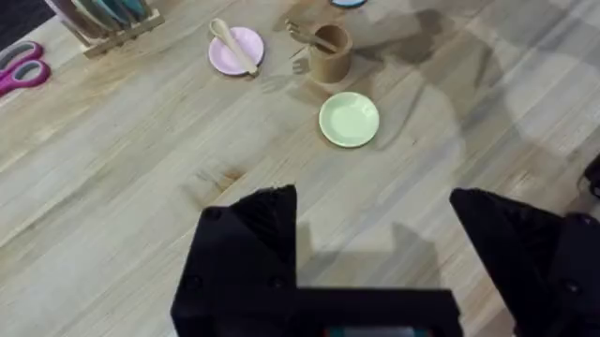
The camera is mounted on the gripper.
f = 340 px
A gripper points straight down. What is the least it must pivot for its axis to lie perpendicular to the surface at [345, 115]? around 2°
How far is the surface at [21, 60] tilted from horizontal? around 8°
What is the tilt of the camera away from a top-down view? around 18°
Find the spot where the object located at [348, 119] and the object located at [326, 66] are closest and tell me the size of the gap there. around 2.2 cm
